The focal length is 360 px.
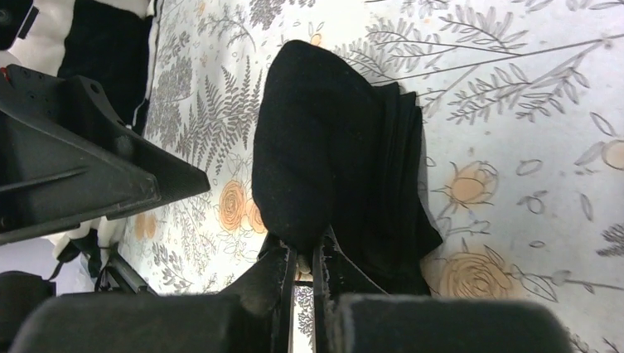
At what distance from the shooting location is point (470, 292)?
0.138 m

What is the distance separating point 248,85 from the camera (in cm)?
28.2

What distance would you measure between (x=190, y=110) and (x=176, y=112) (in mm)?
39

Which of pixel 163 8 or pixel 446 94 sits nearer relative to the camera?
pixel 446 94

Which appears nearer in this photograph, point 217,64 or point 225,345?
point 225,345

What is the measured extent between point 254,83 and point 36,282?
1.022 feet

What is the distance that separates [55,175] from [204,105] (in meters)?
0.182

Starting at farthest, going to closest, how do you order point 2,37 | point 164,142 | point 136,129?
point 136,129 > point 164,142 > point 2,37

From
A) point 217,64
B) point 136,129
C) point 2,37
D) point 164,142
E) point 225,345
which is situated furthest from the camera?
point 136,129

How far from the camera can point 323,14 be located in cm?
22.6

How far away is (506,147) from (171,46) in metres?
0.401

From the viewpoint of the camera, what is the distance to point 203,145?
327 mm

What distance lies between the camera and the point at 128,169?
166mm

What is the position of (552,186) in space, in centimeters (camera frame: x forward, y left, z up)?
(12.3, -8.2, -0.4)

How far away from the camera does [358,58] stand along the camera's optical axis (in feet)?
0.653

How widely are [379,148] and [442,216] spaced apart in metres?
0.039

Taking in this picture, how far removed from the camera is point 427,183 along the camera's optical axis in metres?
0.158

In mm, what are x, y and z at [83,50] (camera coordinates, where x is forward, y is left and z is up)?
(409, 263, 145)

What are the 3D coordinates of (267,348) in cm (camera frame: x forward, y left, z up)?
(5.1, 0.7, -2.5)

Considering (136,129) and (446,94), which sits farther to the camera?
(136,129)

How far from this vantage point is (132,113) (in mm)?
456

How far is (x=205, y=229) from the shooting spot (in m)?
0.304

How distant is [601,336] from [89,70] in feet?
1.627
